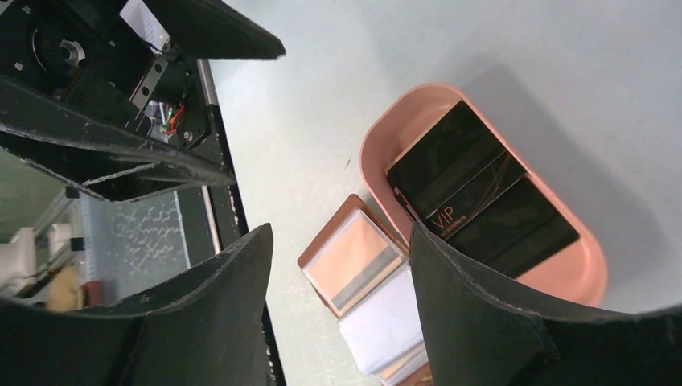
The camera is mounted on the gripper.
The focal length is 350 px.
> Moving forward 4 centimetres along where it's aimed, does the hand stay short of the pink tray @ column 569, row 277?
No
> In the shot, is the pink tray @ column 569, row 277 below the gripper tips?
Yes
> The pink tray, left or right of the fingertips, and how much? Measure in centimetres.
15.3 centimetres to the right
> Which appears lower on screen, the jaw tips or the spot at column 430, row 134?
The jaw tips
